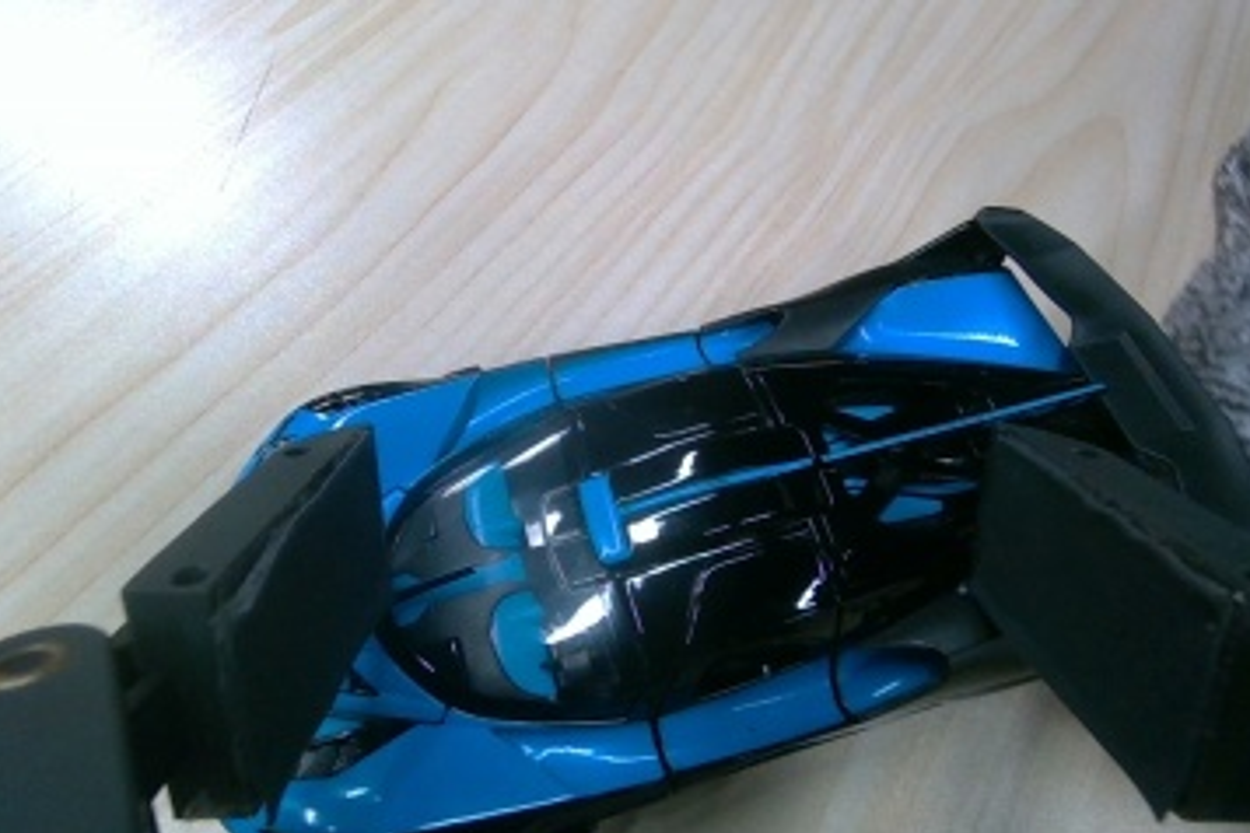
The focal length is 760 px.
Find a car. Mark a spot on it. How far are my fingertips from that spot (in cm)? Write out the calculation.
Where the fingertips would meet: at (667, 471), depth ≈ 11.4 cm
Car: at (681, 502), depth ≈ 9.7 cm
Ahead = object depth − fingertip depth = 9.7 − 11.4 = -1.7 cm
Right of the fingertips ≈ 0.0 cm
Down from the fingertips ≈ 0.3 cm
Distance = √(ahead² + right² + down²) = √((-1.7)² + 0.0² + 0.3²) = 1.7 cm
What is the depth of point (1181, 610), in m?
0.062
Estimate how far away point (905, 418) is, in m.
0.108
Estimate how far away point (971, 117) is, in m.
0.182
